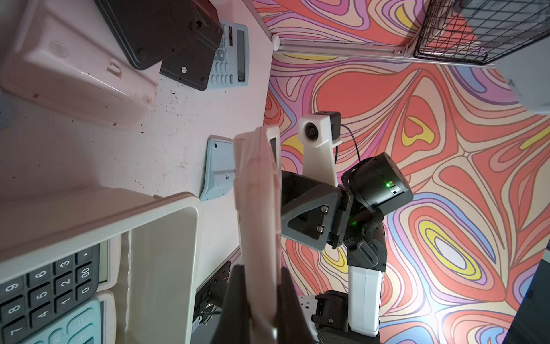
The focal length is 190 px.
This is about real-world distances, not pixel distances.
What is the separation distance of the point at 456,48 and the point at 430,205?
453 mm

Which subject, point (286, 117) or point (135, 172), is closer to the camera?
point (135, 172)

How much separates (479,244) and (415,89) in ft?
1.682

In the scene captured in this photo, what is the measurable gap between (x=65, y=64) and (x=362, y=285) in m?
0.485

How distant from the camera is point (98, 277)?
0.759 feet

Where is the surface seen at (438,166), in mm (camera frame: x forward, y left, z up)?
(633, -533, 10)

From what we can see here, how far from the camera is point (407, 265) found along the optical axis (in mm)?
693

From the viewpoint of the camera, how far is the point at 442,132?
62.1 cm

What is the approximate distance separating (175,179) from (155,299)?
0.189 m

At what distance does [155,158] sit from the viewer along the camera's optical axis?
1.065ft

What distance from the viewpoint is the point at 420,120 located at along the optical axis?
0.637m

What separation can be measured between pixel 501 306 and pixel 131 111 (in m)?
1.104

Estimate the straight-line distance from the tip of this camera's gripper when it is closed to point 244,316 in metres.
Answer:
0.033

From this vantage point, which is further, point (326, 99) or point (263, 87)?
point (326, 99)

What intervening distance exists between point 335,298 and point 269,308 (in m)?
0.475

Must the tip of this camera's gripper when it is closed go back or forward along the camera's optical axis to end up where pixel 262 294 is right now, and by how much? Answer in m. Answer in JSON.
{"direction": "back", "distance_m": 0.024}

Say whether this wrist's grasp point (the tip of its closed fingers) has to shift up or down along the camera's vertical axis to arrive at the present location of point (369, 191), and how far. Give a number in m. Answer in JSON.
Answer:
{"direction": "up", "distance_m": 0.021}

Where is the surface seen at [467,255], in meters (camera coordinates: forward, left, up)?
(0.634, -0.631, -0.267)

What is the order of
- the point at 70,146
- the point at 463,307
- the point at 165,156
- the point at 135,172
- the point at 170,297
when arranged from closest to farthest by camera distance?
1. the point at 70,146
2. the point at 170,297
3. the point at 135,172
4. the point at 165,156
5. the point at 463,307

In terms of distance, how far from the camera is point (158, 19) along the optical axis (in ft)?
0.768

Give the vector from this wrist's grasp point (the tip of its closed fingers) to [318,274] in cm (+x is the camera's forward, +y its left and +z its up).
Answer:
(71.2, -17.8, -36.3)

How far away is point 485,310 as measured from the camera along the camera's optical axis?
639 millimetres

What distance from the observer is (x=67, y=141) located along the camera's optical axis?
0.215 m

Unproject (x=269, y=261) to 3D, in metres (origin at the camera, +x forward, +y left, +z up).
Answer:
(0.069, 0.003, -0.031)

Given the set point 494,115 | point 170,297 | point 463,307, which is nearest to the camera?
point 170,297

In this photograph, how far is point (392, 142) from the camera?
66.7cm

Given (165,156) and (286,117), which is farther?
(286,117)
